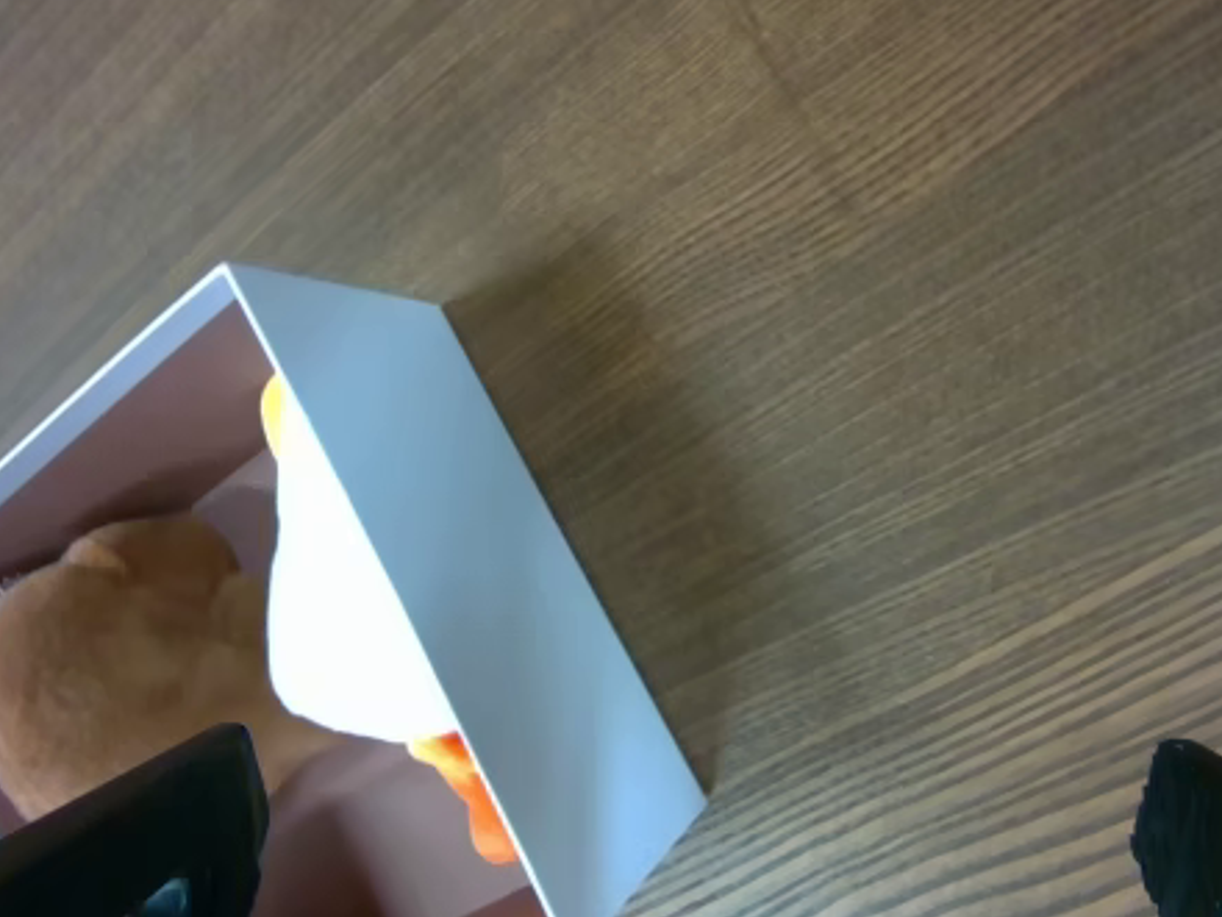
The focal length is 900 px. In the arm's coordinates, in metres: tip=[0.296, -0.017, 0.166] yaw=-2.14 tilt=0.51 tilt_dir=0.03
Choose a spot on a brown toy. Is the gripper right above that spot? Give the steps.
Brown toy: pixel (101, 651)
Going straight down, the gripper lands at: (902, 552)
Offset right in the image ≈ -0.238 m
Offset up in the image ≈ -0.034 m
Image right, in the arm's axes = (cos(yaw), sin(yaw)) = (cos(-2.14), sin(-2.14)) = (-0.539, -0.842)
Image up, in the arm's axes = (-sin(yaw), cos(yaw)) = (0.842, -0.539)
Move = offset right * image right + offset up * image up = -0.238 * (-0.539, -0.842) + (-0.034) * (0.842, -0.539) = (0.100, 0.219) m
New position = tip + move = (0.296, -0.017) + (0.100, 0.219) = (0.396, 0.202) m
Length of the move = sqrt(0.100^2 + 0.219^2) = 0.241 m
Lined up (within 0.02 m)? 0.241 >= 0.02, so no
